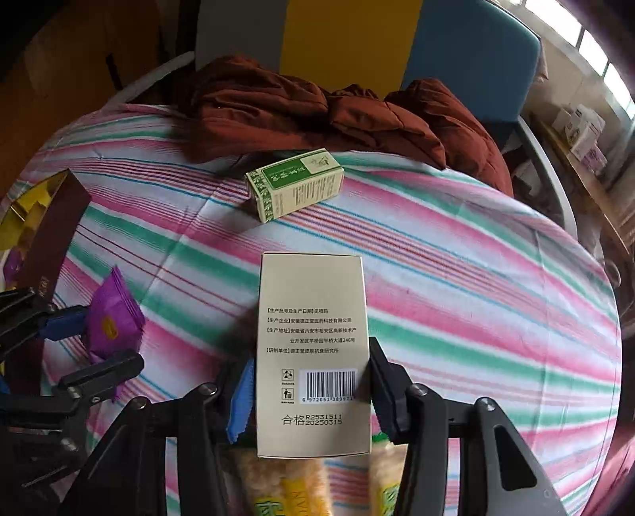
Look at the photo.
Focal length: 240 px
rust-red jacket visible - Yes
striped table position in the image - (476, 278)
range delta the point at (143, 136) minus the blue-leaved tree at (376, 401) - Blue-leaved tree not found
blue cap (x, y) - Not in frame
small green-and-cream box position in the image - (296, 183)
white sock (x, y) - No white sock in this image
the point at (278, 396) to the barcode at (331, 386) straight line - 2.3 cm
